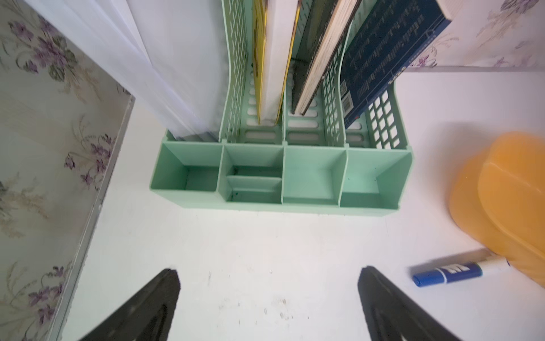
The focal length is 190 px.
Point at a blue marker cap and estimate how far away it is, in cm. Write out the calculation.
Location: (432, 277)
Edges: (413, 280), (443, 275)
Size in pixels = sqrt((443 - 413)**2 + (280 - 275)**2) = 30 px
Real size ~ 4.0 cm
Depth = focal length * real size / size in pixels = 190 * 4.0 / 30 = 25.3 cm
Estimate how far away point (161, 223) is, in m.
0.300
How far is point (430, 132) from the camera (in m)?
0.354
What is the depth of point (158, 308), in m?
0.080
